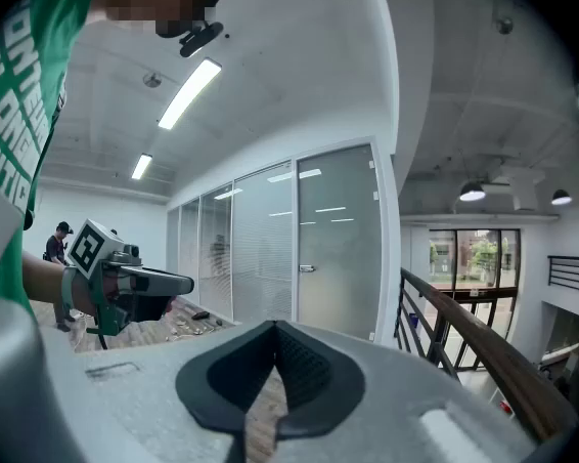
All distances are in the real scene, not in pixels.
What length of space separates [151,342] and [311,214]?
8.346 ft

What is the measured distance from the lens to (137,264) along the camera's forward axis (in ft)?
0.593

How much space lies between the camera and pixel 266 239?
6.442 feet

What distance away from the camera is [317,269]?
5.315ft

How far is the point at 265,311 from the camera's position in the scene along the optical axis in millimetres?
1868

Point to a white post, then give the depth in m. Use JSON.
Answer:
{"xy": [392, 206], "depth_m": 1.271}

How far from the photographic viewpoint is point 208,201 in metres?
2.708

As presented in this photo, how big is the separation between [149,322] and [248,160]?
9.924ft

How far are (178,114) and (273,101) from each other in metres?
1.472

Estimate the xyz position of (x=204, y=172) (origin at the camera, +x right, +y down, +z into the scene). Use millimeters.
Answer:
(-1756, -1255, 2880)

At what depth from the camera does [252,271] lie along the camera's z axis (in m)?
2.031

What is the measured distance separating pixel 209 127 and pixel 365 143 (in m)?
2.794

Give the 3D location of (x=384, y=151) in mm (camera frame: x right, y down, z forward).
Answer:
(932, -795, 1334)

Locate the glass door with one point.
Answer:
(337, 248)

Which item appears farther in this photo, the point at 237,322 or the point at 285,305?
the point at 237,322

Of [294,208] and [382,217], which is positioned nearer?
[382,217]

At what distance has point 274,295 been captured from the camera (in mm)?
1823

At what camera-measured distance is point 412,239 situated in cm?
361.5

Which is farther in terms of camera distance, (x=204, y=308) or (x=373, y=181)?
(x=204, y=308)
